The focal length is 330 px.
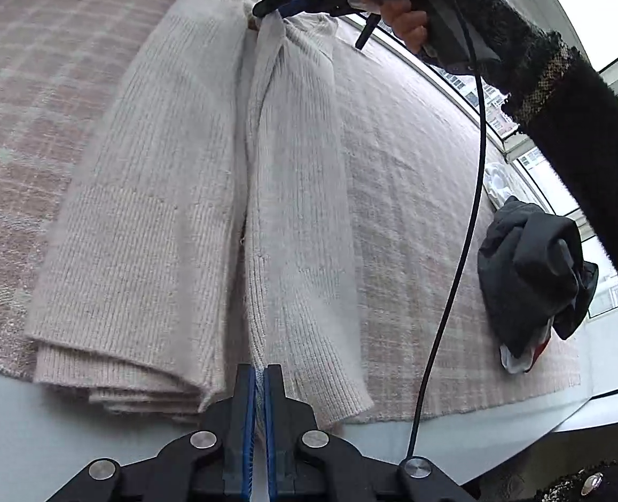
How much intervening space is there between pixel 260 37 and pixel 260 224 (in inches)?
8.20

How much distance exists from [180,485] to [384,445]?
0.537 feet

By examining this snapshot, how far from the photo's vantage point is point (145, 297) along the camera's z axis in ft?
0.402

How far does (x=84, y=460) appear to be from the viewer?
0.102 meters

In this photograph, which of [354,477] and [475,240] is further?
[475,240]

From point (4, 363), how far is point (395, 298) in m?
0.251

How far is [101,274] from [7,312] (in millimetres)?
63

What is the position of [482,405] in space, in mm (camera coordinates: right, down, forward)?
(174, 141, 261)

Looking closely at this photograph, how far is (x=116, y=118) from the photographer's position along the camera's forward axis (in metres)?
0.150

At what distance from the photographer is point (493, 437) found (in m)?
0.255

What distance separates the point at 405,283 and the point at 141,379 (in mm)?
206

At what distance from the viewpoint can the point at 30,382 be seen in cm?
10.3

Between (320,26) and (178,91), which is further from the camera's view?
(320,26)

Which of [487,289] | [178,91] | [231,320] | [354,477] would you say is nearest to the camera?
[354,477]

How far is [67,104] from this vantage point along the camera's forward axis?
0.561 ft

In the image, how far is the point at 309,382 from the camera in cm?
14.3

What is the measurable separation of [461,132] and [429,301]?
1.714 ft

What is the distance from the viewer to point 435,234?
12.78 inches

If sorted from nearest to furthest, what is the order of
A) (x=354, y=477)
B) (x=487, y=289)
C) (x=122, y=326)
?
(x=354, y=477) → (x=122, y=326) → (x=487, y=289)

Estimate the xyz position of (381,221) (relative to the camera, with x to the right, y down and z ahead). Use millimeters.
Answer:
(62, -26, 275)

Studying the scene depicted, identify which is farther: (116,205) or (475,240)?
(475,240)

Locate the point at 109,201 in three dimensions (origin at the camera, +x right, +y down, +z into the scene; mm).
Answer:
(-90, -25, 130)

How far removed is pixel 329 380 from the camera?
5.79 inches
